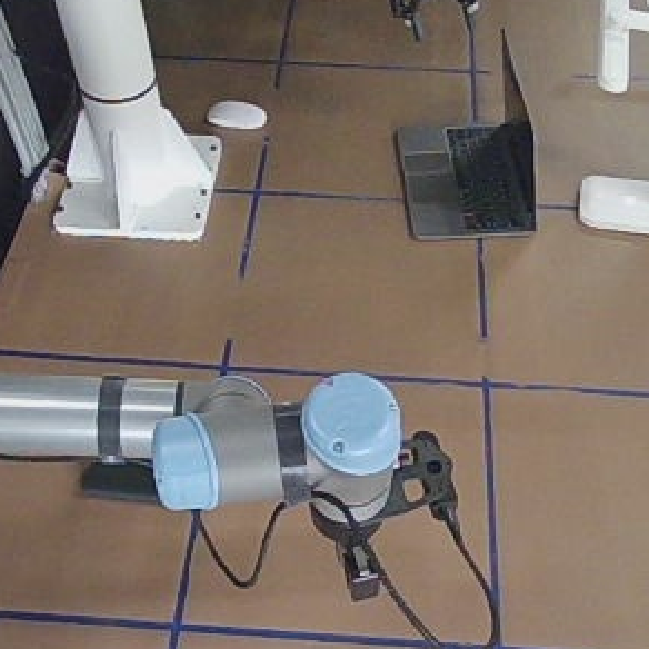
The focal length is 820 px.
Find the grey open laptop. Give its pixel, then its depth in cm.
(481, 178), 149.9 cm
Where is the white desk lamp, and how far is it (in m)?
(614, 205), 1.438 m
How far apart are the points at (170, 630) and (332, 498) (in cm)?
43.8
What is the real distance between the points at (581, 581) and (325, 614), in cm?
33.3
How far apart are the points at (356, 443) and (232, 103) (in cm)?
116.7
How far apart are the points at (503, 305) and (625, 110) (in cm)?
60.3
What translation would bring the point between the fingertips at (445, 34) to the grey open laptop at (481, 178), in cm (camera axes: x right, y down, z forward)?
8.7, 19.1, 16.3
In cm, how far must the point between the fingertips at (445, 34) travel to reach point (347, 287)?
44.0
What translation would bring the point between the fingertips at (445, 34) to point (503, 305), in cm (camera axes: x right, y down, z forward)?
9.3, 44.2, -0.6
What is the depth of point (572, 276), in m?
1.368
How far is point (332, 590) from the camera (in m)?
1.054
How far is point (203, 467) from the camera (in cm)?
62.5
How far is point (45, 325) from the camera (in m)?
1.306
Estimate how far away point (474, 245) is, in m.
1.407
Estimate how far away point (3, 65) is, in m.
1.278
